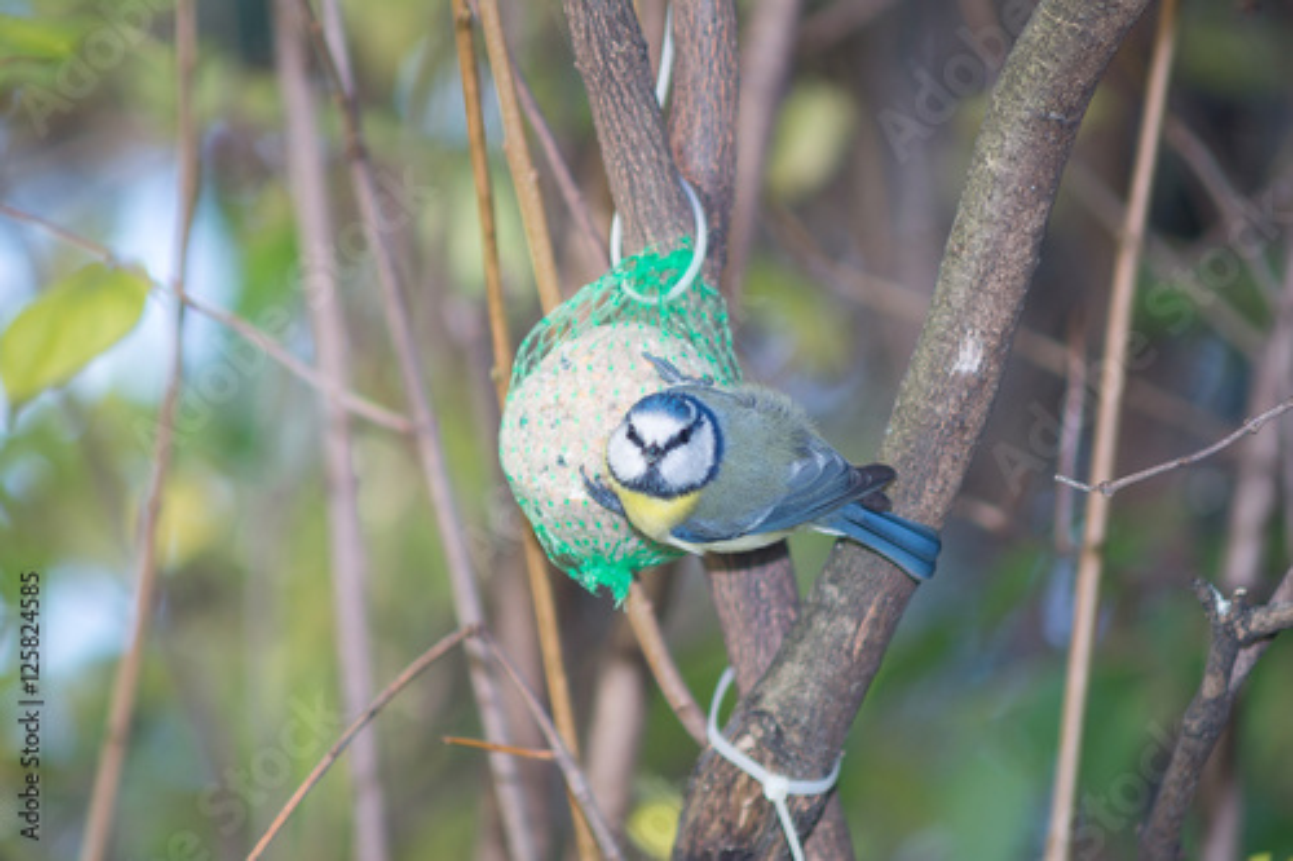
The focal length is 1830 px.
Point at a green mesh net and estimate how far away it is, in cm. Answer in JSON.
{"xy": [596, 399], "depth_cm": 45.8}
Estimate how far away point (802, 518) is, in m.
0.45
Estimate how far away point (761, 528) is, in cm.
44.8
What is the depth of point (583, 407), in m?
0.46
